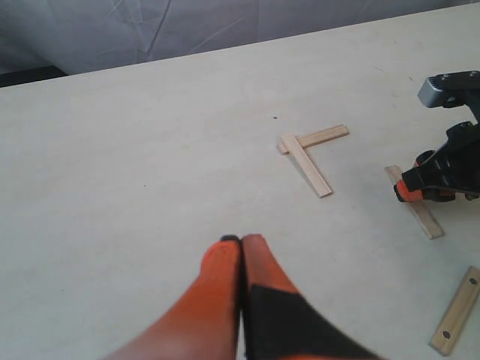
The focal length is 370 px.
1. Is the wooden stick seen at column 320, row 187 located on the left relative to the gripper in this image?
No
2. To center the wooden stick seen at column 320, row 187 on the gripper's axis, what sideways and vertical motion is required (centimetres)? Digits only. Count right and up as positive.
(10.7, -13.0)
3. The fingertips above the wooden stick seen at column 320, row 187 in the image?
No
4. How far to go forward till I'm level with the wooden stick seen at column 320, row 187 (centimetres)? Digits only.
34.8
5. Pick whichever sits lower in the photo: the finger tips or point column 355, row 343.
Point column 355, row 343
